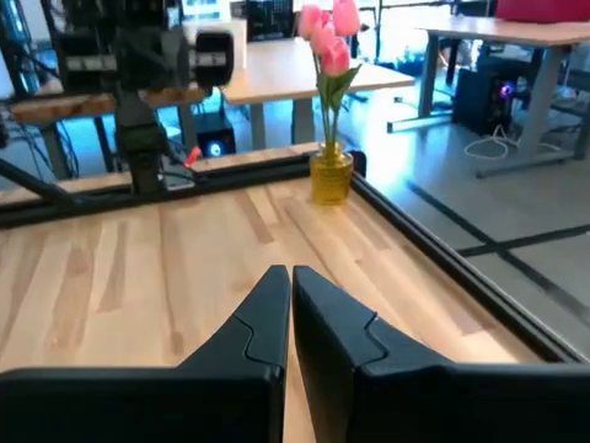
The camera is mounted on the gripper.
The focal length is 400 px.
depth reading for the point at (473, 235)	2.15 m.
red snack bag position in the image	Not found.
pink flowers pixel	(326, 30)
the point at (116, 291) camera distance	0.51 m.
